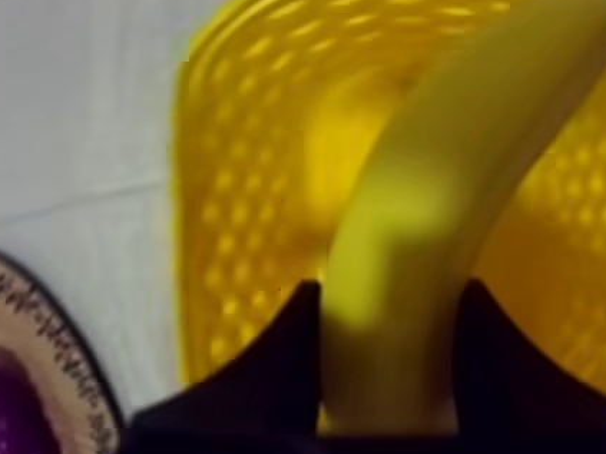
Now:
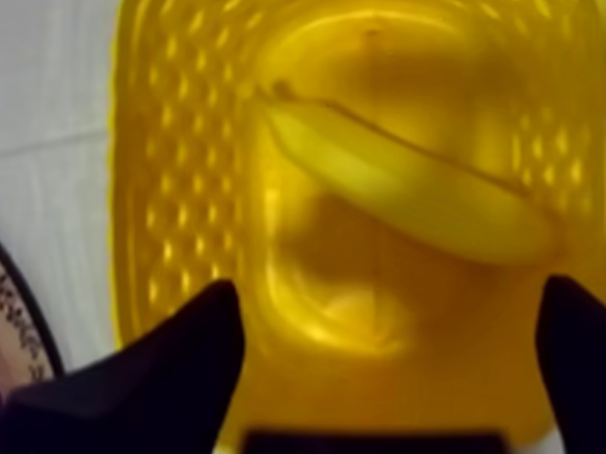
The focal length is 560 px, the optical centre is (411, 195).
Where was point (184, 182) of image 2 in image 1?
[240, 241]
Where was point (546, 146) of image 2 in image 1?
[581, 184]
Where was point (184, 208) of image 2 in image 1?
[240, 265]
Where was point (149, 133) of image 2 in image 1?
[207, 197]
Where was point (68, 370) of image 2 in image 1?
[127, 417]
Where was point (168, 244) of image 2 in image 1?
[227, 301]
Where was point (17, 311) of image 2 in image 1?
[75, 362]
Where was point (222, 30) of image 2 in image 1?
[271, 89]
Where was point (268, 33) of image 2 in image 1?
[312, 88]
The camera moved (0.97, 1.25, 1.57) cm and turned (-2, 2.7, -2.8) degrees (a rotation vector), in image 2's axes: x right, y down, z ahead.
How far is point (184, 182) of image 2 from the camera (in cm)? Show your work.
Match in image 1: (240, 241)
Lens distortion: too large to triangulate
Depth by eye ≈ 22.8 cm
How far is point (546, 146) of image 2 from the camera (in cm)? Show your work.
Match in image 1: (581, 184)
Lens distortion: too large to triangulate
Depth by eye ≈ 23.4 cm
